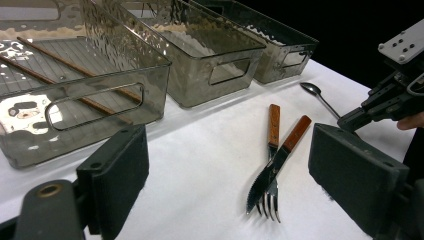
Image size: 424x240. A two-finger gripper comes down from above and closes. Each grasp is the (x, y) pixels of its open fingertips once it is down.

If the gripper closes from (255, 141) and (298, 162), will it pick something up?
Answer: Yes

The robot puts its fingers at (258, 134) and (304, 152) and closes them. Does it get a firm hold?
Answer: Yes

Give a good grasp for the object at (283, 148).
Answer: [[253, 139], [303, 158]]

